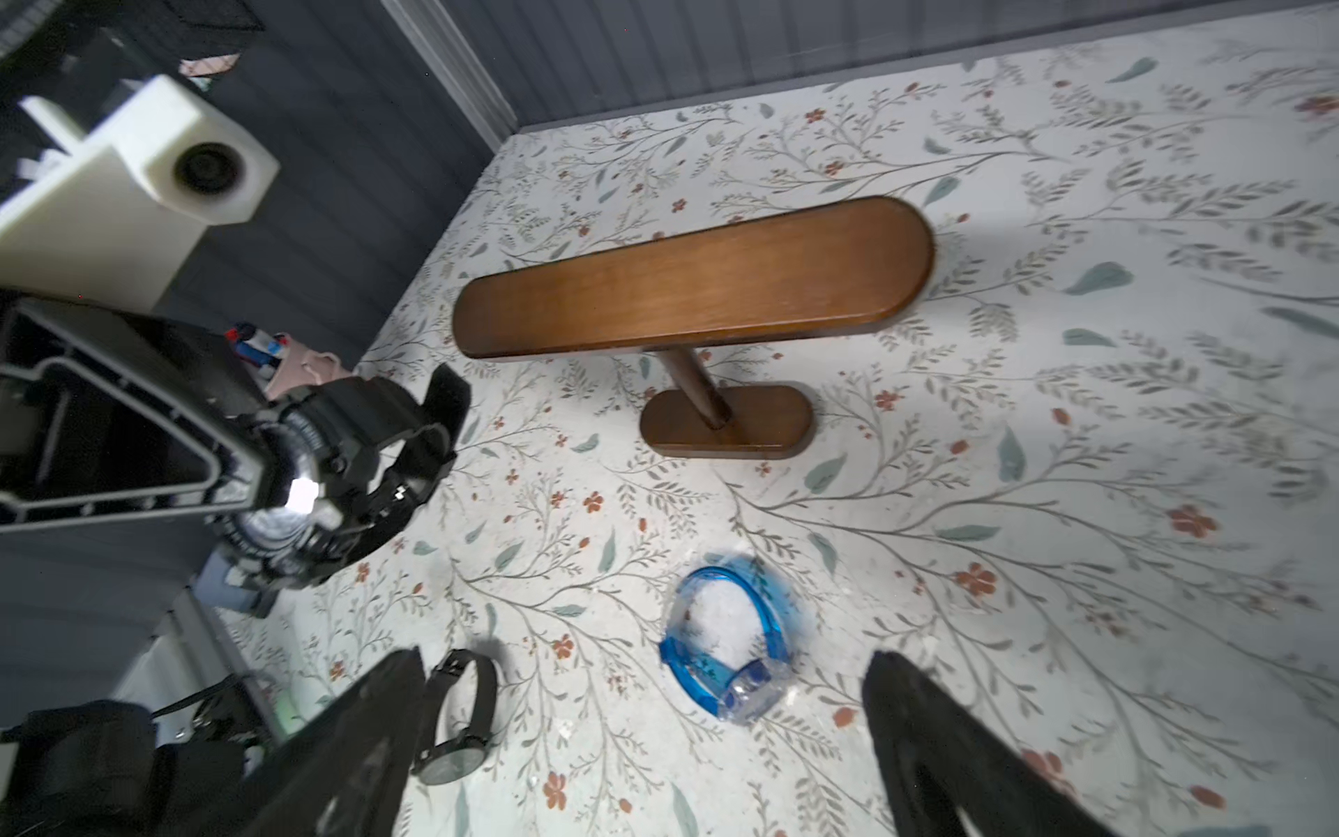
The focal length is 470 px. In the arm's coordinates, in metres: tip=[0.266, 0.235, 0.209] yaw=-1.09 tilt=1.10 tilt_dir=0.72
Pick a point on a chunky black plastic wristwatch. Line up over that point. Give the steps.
Chunky black plastic wristwatch: pixel (341, 465)
Going straight down, the gripper lands at: (811, 717)
Offset right in the picture ≈ -0.093 m
Offset up in the picture ≈ 0.054 m
Picture right, in the arm's axes = (cos(yaw), sin(yaw)) = (cos(-1.09), sin(-1.09)) = (0.462, -0.887)
Picture up, in the arm's axes = (-sin(yaw), cos(yaw)) = (0.887, 0.462)
Move = offset right * picture right + offset up * picture up = -0.093 * (0.462, -0.887) + 0.054 * (0.887, 0.462) = (0.005, 0.107) m
Target = tip + move = (0.266, 0.235) + (0.005, 0.107) = (0.271, 0.342) m
Length of the move = sqrt(0.005^2 + 0.107^2) = 0.107 m
Lined up already (within 0.02 m)? 0.107 >= 0.02, so no
